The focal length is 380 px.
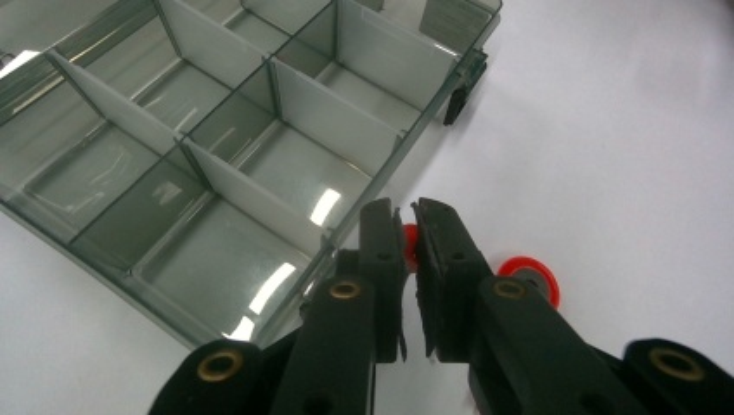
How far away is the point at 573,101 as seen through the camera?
216mm

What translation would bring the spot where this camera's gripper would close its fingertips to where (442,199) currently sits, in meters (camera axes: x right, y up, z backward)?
(0.026, 0.011, -0.067)

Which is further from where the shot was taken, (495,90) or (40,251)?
(495,90)

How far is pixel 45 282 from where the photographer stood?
144mm

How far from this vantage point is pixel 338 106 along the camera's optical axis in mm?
149

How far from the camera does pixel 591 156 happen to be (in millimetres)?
201

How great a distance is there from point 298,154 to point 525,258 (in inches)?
4.48

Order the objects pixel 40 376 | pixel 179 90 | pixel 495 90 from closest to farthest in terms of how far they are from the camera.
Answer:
pixel 40 376, pixel 179 90, pixel 495 90

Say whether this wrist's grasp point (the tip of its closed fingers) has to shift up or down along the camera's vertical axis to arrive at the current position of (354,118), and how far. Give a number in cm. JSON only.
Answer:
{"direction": "up", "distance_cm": 4.3}

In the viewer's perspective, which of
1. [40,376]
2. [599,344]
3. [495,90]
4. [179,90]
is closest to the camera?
[40,376]

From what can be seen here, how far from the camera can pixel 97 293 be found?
14.5 cm

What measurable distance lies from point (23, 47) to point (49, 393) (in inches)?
6.27

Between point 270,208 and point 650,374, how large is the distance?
11.3cm

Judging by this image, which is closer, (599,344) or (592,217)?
(599,344)

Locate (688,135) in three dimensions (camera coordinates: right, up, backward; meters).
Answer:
(0.186, 0.042, -0.216)

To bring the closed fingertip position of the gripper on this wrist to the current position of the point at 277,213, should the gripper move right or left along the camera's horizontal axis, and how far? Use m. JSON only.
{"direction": "left", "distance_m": 0.042}

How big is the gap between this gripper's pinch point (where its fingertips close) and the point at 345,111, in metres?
0.060

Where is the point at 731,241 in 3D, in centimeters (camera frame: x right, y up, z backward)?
(18.6, -1.7, -19.1)

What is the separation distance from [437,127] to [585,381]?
161mm

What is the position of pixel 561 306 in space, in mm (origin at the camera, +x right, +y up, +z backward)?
(86, -44, -166)

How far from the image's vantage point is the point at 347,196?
17.4cm

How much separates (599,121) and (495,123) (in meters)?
0.064

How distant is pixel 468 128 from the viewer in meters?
0.198

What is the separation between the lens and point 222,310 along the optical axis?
149 millimetres

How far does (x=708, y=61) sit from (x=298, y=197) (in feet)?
0.919

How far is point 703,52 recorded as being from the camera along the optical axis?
24.7 cm
